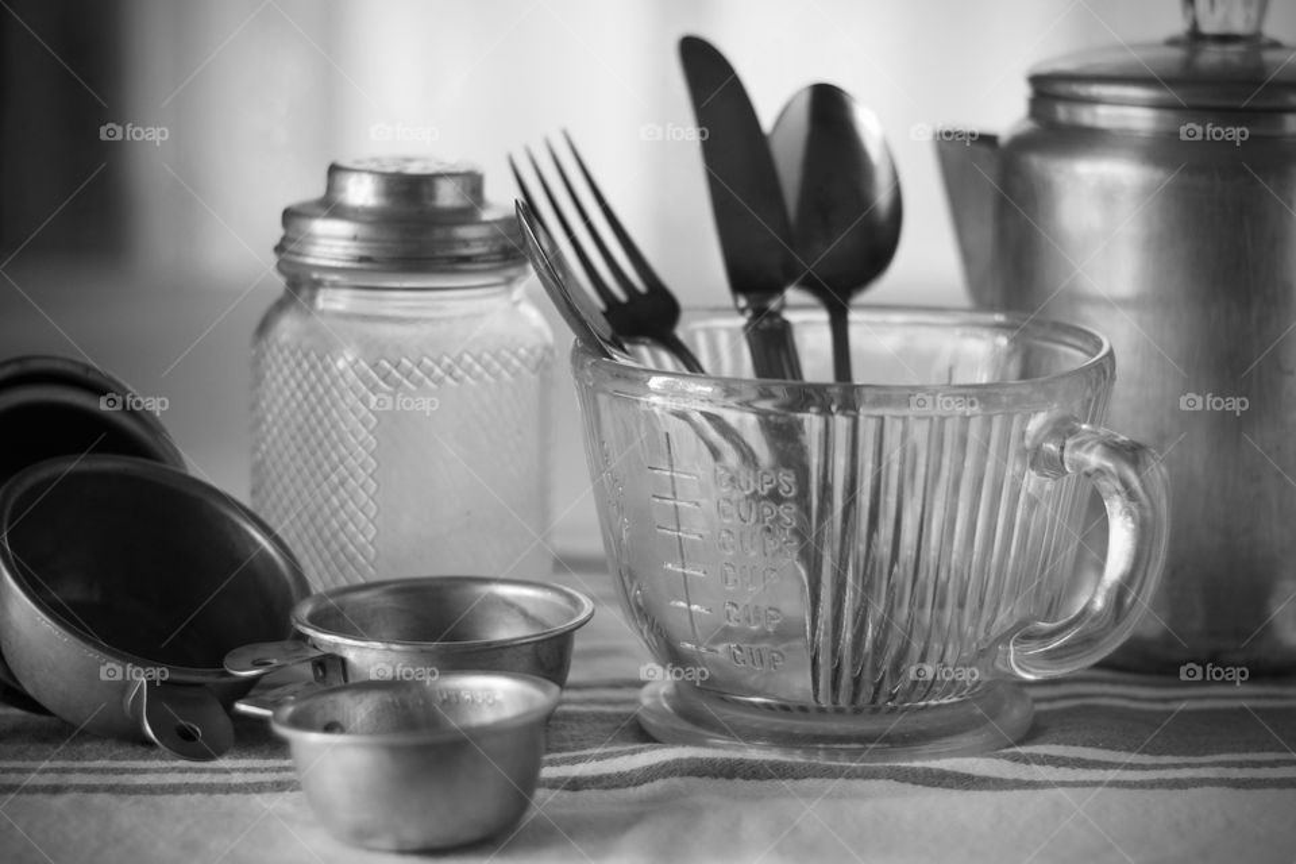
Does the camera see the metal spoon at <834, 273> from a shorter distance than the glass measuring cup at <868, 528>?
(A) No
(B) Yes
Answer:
A
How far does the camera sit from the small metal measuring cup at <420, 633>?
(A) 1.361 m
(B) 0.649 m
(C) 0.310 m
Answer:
B
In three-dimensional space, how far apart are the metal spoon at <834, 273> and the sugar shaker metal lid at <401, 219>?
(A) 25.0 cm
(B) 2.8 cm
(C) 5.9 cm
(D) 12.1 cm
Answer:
D
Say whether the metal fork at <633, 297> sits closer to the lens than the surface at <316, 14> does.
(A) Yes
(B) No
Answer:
A
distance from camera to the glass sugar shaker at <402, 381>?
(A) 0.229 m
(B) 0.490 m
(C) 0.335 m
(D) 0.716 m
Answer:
D
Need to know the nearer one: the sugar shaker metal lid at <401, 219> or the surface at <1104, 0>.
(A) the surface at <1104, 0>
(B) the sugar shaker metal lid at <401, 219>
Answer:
B
